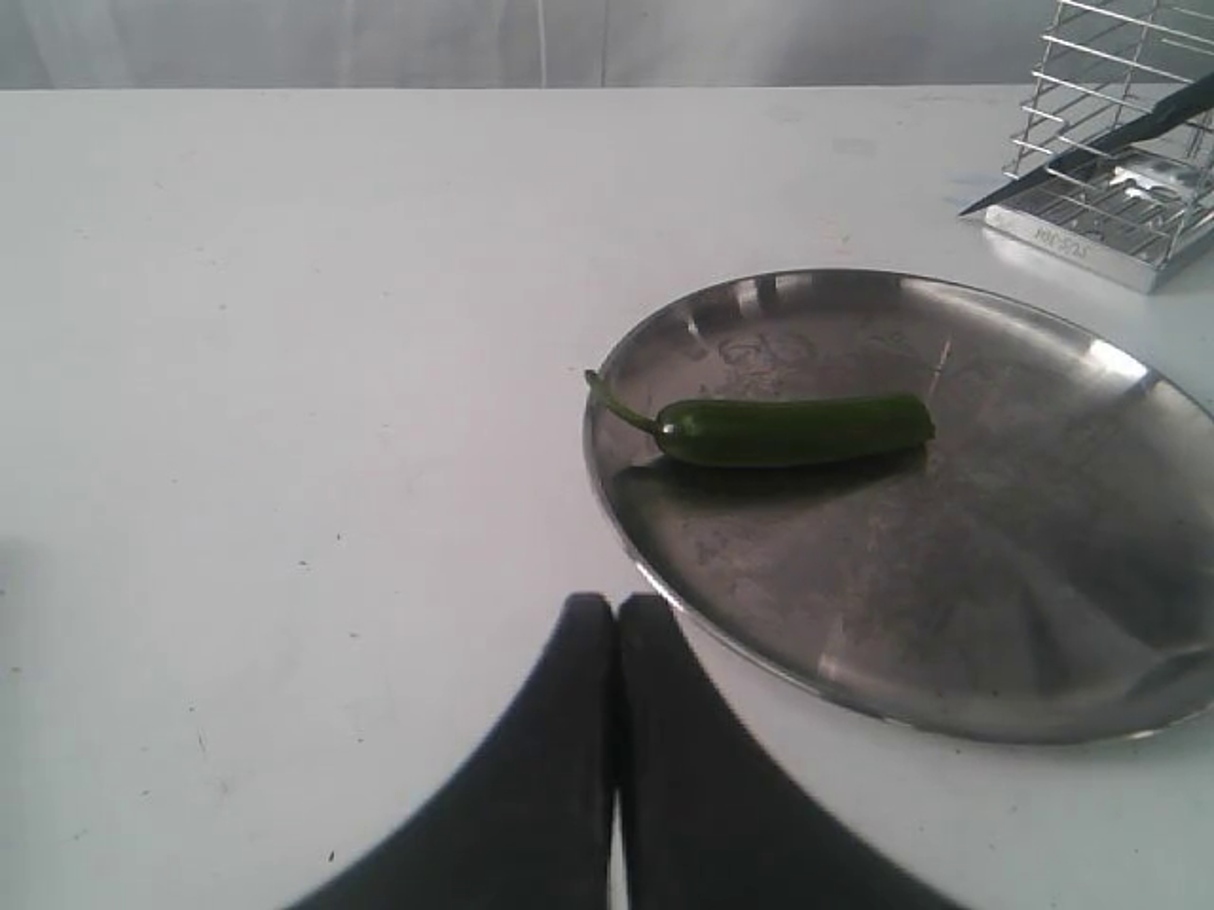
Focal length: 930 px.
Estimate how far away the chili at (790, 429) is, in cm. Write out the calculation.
Physical size ≈ 12.6 cm
Edges: (616, 416), (928, 440)
Size in pixels = √((928 - 616)² + (440 - 416)²) = 313 px
Depth = focal length · physical size / size in pixels = 930 · 12.6 / 313 = 37.4 cm
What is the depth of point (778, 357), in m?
0.422
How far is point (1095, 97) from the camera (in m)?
0.642
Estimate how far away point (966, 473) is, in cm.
37.1
